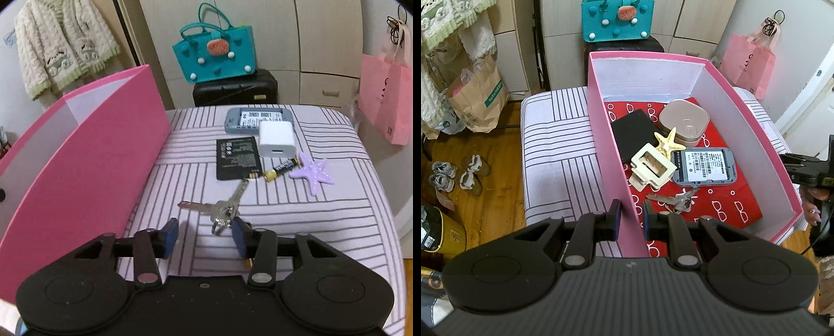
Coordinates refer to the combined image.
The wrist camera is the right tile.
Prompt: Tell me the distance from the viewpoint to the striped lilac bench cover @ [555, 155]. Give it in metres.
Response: 0.27 m

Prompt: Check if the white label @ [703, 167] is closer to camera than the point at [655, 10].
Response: yes

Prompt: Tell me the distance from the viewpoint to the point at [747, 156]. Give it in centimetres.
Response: 25 cm

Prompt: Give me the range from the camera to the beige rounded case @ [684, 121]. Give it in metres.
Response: 0.29 m

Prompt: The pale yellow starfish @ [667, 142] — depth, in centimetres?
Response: 27 cm

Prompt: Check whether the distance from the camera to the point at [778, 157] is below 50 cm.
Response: yes

